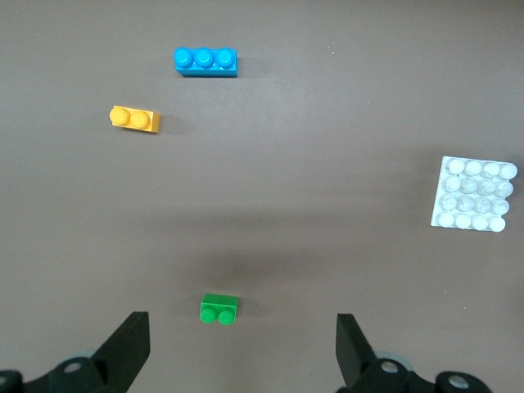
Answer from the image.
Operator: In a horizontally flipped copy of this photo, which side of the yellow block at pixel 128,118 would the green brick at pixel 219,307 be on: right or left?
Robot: left
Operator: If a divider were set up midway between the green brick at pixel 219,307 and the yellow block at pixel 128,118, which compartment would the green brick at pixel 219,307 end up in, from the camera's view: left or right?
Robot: right
